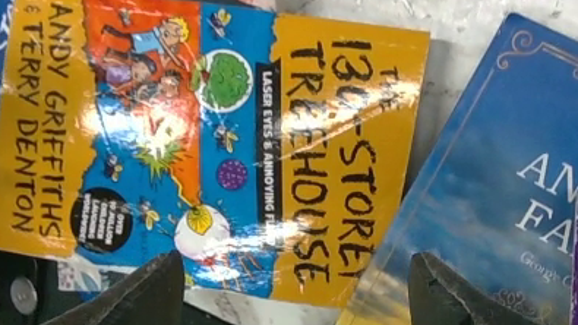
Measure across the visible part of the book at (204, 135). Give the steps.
Real size ~ 12.2 cm
Endpoints: (185, 270), (223, 6)
Size in pixels = sqrt((223 - 185)**2 + (270 - 6)**2) = 267 px
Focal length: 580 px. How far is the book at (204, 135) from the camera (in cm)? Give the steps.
Depth = focal length * real size / size in pixels = 580 * 12.2 / 267 = 26.5 cm
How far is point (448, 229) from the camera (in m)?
0.25
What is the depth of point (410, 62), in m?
0.25
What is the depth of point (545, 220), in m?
0.23
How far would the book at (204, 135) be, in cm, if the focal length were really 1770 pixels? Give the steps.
Depth = focal length * real size / size in pixels = 1770 * 12.2 / 267 = 80.9 cm
